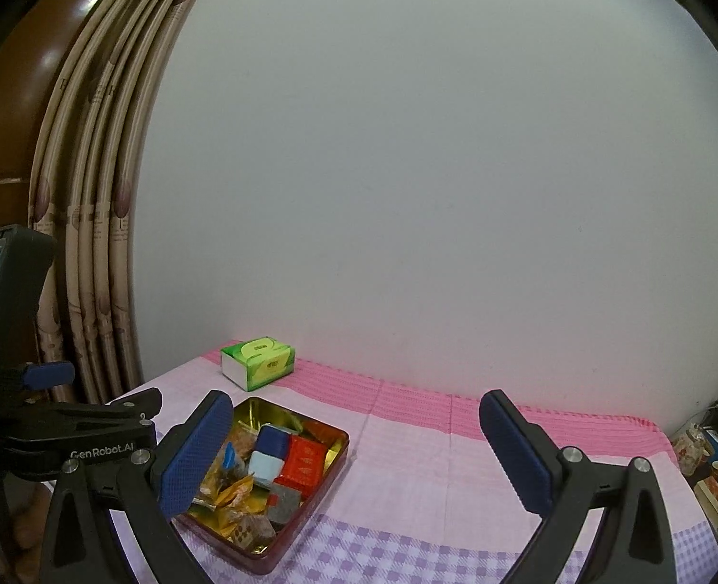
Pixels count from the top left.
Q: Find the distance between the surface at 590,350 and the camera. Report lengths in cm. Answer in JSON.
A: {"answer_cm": 50.9}
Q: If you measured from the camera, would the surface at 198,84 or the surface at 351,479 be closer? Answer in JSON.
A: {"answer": "surface at 351,479"}
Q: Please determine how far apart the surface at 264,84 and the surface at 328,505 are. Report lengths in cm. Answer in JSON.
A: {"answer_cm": 89.9}
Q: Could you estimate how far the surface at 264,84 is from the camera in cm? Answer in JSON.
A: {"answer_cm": 61.3}
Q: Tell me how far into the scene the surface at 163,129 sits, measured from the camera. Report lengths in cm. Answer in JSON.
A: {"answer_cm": 72.4}
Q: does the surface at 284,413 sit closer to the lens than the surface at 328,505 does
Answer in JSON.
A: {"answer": false}
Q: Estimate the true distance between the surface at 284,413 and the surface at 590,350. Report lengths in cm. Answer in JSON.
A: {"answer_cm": 65.2}
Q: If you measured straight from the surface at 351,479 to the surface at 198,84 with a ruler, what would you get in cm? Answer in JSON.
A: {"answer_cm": 109.7}
